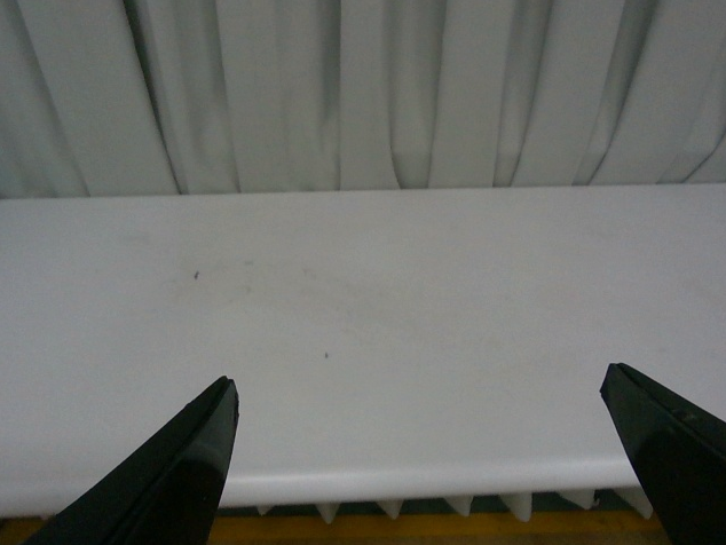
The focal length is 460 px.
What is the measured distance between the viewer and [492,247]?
57.4 centimetres

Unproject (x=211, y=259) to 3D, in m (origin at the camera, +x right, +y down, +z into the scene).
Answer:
(-0.186, -0.016, 0.558)

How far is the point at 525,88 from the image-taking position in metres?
0.59

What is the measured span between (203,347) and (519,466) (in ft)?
0.98

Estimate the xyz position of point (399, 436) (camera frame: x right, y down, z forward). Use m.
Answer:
(0.028, 0.127, 0.350)

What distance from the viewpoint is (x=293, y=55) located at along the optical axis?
0.55 m

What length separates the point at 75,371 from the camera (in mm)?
417

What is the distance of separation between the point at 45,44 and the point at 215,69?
19.1 centimetres

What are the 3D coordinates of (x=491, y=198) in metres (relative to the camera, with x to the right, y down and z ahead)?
(0.191, -0.109, 0.676)

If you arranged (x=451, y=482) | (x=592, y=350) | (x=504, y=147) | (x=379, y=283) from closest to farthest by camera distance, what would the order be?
(x=451, y=482) < (x=592, y=350) < (x=379, y=283) < (x=504, y=147)

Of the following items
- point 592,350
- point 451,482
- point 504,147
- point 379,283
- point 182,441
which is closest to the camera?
point 182,441

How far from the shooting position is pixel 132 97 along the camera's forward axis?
0.57m

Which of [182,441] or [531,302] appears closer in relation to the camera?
[182,441]

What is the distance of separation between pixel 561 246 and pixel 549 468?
0.32 metres

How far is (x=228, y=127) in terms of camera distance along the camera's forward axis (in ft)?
1.97

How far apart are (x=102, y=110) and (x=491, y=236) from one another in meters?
0.53

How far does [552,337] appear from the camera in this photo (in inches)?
17.36

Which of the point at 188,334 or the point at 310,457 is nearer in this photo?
the point at 310,457

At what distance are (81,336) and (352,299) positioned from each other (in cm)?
27.7

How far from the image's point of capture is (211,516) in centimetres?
8.7

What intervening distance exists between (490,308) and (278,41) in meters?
0.39

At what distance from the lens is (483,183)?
654 millimetres

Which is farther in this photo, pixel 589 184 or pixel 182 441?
pixel 589 184
